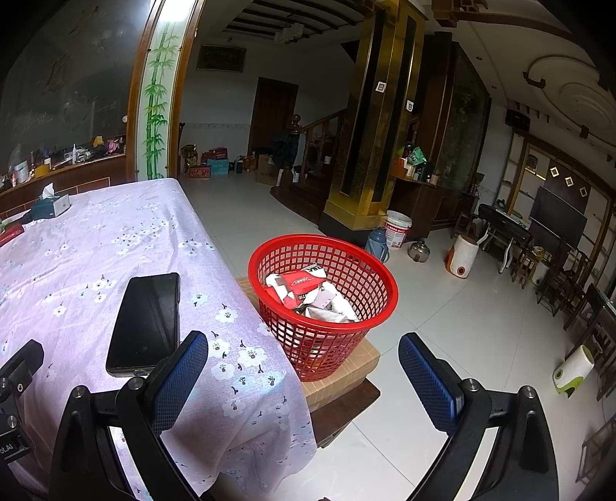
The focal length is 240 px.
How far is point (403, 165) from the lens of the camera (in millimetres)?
1892

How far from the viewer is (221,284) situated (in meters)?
0.292

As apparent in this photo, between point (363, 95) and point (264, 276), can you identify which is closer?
point (264, 276)

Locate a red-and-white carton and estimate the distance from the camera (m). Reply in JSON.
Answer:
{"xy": [300, 287], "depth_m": 0.327}

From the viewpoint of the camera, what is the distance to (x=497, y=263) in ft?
9.148

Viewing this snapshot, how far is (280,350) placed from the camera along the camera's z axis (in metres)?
0.232

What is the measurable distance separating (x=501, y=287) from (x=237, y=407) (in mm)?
3170

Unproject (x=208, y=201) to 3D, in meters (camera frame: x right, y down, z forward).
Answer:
(-1.188, -0.788, 2.682)

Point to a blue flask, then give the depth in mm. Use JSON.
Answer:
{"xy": [376, 244], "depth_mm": 1731}

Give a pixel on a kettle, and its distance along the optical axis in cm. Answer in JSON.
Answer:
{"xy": [419, 251], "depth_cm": 221.0}

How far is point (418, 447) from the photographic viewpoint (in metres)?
0.717

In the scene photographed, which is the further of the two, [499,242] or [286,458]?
[499,242]

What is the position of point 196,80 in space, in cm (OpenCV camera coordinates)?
(-197.5, -339.9, 302.1)

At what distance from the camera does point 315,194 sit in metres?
2.679

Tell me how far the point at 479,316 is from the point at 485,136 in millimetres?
3869

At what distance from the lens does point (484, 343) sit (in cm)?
132.1

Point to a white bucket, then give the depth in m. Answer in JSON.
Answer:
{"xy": [397, 229], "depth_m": 2.206}

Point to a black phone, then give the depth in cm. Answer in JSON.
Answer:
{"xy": [148, 320], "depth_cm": 20.6}

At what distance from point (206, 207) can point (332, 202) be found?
1.432 m

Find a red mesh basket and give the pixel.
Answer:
(327, 335)

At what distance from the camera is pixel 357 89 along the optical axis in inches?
63.04

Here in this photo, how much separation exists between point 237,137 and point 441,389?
5.013m

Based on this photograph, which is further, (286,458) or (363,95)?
(363,95)
